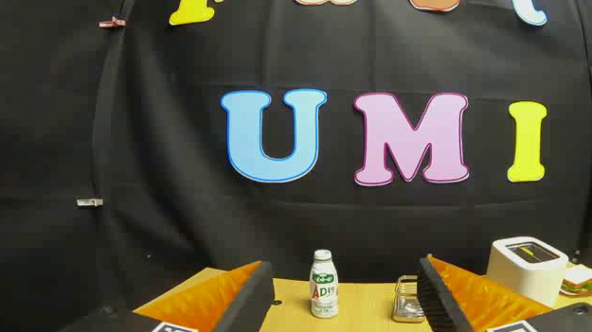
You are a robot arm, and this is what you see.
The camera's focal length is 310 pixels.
Nearer to camera: the small white bottle at (324, 285), or the white toaster at (528, 269)? -> The white toaster.
What's farther from the viewpoint: the surface at (178, 183) or the wooden table at (365, 327)? -> The surface at (178, 183).
Depth-wise, which is further back, the surface at (565, 83) or the surface at (403, 310)? -> The surface at (565, 83).
What's the depth to the surface at (557, 103) in meters? -> 0.736 m.
Please tell me whether the surface at (234, 99) or the surface at (384, 311) is farther from the camera. -> The surface at (234, 99).
Please report the distance between the lens and the surface at (421, 237). Give it in meters. -> 0.869 m.
